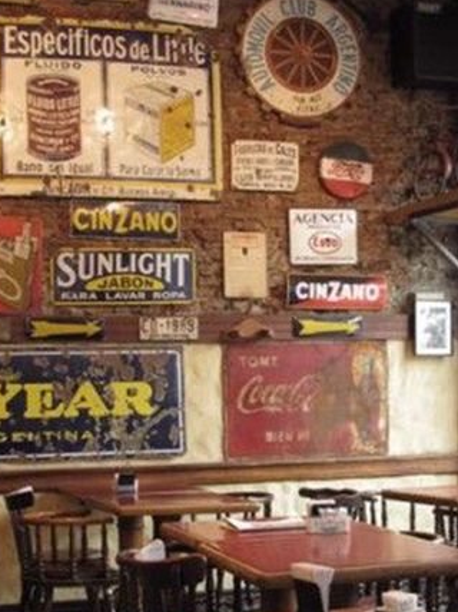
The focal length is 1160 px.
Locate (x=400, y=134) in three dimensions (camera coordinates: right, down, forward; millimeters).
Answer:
(1178, -1181, 8124)

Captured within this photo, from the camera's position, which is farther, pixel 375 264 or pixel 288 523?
pixel 375 264

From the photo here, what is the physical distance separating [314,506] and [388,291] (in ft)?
11.3

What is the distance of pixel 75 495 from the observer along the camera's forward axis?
694cm

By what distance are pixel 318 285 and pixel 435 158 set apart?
1233mm

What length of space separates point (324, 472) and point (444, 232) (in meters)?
1.90

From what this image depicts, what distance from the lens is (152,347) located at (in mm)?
7385

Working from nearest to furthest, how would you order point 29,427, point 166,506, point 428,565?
point 428,565 → point 166,506 → point 29,427

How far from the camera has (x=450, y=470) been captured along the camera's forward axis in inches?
316

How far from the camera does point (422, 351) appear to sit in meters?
7.98

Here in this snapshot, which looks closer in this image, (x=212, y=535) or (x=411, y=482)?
(x=212, y=535)

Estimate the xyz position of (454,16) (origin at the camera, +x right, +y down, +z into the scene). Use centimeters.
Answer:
(153, -196, 806)

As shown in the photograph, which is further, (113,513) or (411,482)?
(411,482)

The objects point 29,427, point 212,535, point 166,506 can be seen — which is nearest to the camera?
point 212,535

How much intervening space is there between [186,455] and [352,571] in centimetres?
404

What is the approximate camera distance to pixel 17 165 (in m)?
7.25

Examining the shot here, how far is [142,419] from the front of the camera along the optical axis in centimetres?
734

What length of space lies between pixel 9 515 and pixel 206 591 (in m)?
1.86

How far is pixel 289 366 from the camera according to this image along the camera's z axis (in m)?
7.65

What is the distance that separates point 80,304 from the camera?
729 cm

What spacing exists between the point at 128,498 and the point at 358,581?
2.88 m

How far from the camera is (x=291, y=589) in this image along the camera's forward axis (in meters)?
3.67

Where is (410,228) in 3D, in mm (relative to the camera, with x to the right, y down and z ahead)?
(1243, -527, 8061)
